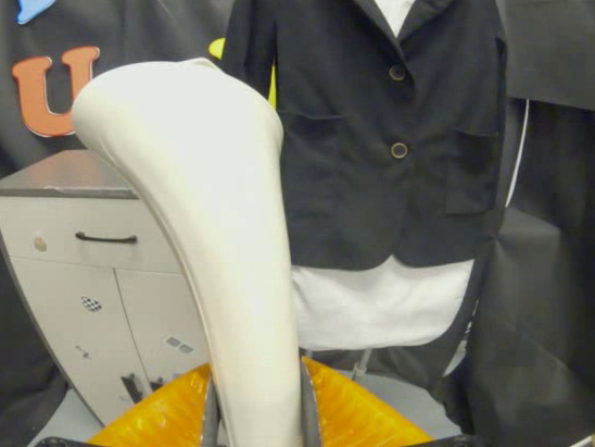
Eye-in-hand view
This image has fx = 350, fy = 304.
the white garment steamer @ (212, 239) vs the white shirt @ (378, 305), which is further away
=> the white shirt
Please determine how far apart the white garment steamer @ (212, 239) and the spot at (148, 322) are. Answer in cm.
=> 56.1 centimetres
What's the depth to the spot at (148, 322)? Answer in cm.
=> 57.9 centimetres
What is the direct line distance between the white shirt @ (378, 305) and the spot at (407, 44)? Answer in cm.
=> 46.7 centimetres
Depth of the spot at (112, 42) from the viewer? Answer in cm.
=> 69.8 centimetres
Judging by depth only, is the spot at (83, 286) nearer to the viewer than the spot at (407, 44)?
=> no
